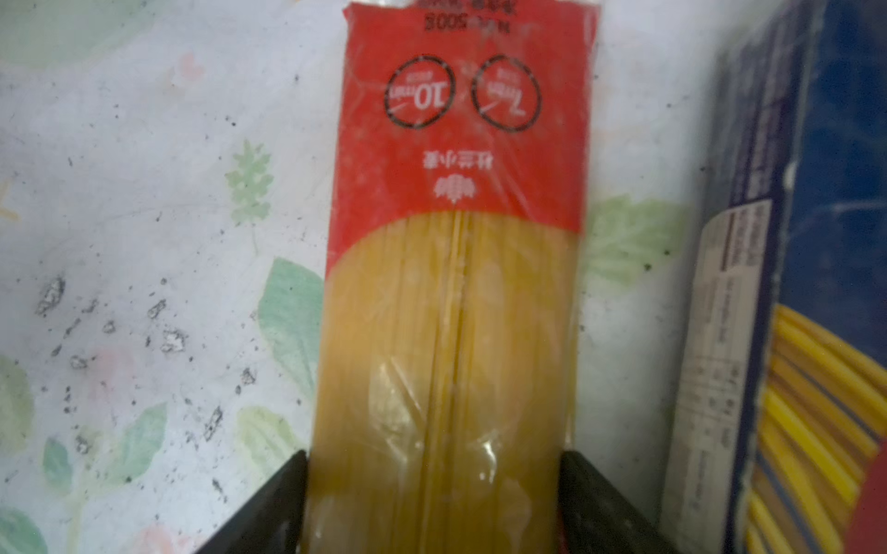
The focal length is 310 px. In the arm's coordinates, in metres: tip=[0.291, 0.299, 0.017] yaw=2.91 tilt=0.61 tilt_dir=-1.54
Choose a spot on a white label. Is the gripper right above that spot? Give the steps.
White label: pixel (734, 233)
Spot straight below the gripper: (438, 466)
Error right in the image ≈ 0.079 m
Error up in the image ≈ 0.063 m
Image right, in the arm's axes = (cos(yaw), sin(yaw)) = (cos(2.91), sin(2.91)) = (-0.973, 0.230)
Image up, in the arm's axes = (-sin(yaw), cos(yaw)) = (-0.230, -0.973)
Move = error right · image right + error up · image up = 0.079 · (-0.973, 0.230) + 0.063 · (-0.230, -0.973) = (-0.091, -0.043) m
New position = tip + move = (0.291, 0.299) + (-0.091, -0.043) = (0.200, 0.256) m
Distance to move = √((-0.091)² + (-0.043)²) = 0.101 m
Lined up (within 0.02 m)? 0.101 ≥ 0.02, so no
